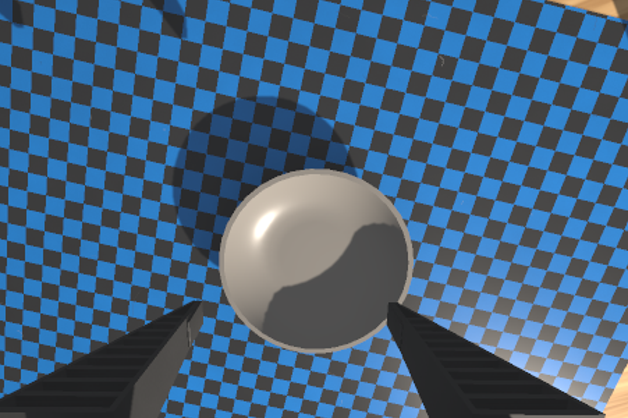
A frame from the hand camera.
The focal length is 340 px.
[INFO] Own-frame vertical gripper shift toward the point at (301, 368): Down
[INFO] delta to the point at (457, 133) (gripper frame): Right by 0.100 m, up by 0.078 m, forward by 0.082 m
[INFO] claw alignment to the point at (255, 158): Left by 0.026 m, up by 0.063 m
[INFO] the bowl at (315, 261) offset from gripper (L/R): Right by 0.013 m
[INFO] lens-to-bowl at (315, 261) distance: 0.226 m
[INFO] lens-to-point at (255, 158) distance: 0.215 m
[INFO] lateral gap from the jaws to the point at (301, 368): Right by 0.004 m
